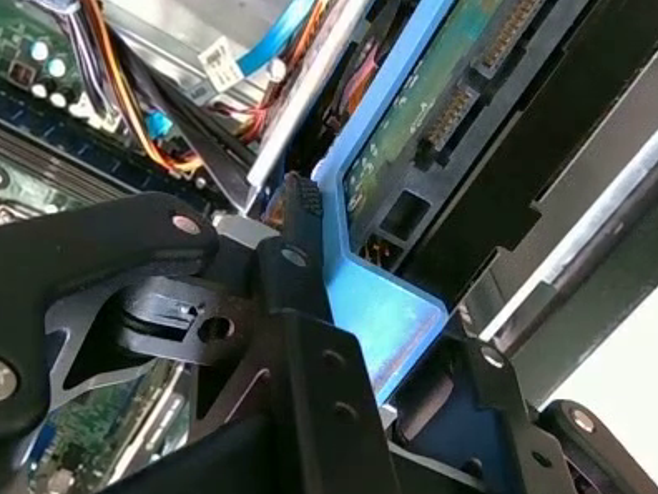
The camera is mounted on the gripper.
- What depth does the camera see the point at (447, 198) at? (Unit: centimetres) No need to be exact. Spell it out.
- fourteen centimetres
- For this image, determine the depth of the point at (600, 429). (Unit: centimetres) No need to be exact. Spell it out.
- twelve centimetres
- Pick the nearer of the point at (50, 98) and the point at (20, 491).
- the point at (20, 491)
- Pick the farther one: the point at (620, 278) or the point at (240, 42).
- the point at (240, 42)
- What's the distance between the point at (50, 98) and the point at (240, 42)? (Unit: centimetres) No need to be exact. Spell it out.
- nine centimetres
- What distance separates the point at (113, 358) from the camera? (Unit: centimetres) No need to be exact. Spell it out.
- ten centimetres
